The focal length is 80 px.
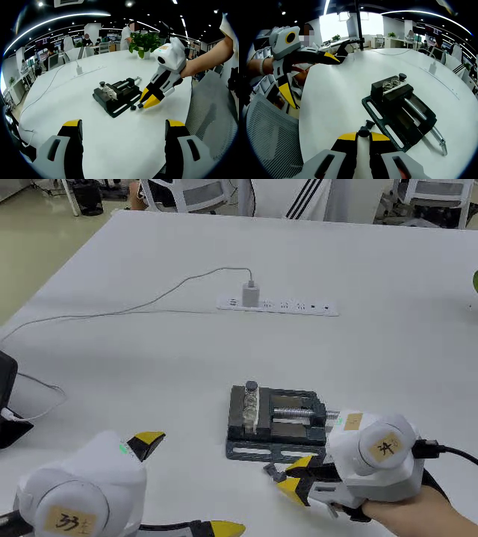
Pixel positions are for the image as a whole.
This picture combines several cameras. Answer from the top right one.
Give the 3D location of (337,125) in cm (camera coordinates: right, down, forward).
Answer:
(-5.2, 6.6, 15.0)

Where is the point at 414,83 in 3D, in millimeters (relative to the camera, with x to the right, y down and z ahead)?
(188, -40, 235)

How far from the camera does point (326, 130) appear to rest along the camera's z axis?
0.467ft

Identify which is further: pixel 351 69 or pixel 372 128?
pixel 351 69

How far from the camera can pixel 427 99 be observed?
0.177 meters

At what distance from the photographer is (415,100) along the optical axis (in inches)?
5.85

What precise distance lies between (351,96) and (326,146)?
139mm

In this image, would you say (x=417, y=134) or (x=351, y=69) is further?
(x=351, y=69)

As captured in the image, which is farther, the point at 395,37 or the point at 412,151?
the point at 395,37

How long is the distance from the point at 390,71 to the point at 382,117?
21.7 cm

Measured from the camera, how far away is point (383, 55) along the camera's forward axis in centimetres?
48.3

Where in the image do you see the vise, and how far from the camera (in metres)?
(405, 108), 0.139 metres

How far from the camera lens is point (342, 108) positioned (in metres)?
0.183

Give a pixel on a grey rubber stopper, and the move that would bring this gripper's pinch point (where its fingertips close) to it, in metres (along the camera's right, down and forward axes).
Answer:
(363,131), offset (-0.002, -0.003, -0.010)

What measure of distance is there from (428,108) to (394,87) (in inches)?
4.59

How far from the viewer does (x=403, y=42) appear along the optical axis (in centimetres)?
311.3

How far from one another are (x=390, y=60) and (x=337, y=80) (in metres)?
0.309

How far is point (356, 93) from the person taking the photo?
0.218 m

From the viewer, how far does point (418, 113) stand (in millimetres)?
114
